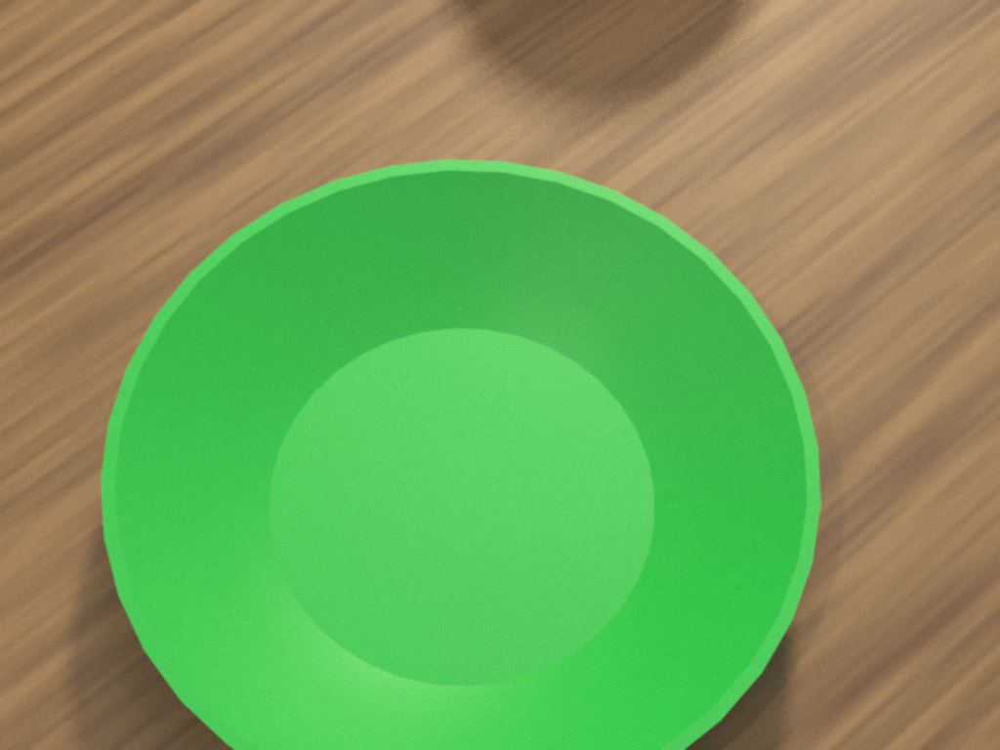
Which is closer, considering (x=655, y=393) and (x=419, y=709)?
(x=419, y=709)

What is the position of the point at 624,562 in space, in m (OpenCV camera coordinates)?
(0.028, 0.042, 0.422)

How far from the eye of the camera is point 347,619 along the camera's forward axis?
0.415 metres

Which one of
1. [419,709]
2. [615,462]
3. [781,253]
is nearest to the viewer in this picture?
[419,709]

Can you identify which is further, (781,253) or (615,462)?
(781,253)

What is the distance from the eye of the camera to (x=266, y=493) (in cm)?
42.7

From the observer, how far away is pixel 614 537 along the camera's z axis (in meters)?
0.424

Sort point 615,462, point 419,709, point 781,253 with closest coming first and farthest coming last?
point 419,709
point 615,462
point 781,253

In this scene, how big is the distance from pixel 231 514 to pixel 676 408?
0.105 meters

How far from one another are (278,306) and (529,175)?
0.219 ft

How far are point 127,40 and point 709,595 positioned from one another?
21.2 cm

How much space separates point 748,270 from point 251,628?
0.493 ft

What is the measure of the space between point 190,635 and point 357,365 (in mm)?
80

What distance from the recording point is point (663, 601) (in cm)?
41.4

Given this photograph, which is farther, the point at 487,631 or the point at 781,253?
the point at 781,253

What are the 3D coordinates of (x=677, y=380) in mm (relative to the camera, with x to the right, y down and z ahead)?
(41, 1, 434)

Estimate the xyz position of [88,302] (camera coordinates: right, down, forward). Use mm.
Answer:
(-100, -18, 453)

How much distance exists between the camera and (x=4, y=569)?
0.423m

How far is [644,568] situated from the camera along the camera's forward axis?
1.381ft

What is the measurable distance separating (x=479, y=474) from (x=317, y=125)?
0.350 ft

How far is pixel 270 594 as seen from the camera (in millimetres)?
415

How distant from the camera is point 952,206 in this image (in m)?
0.469

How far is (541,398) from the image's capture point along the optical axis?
1.441 feet
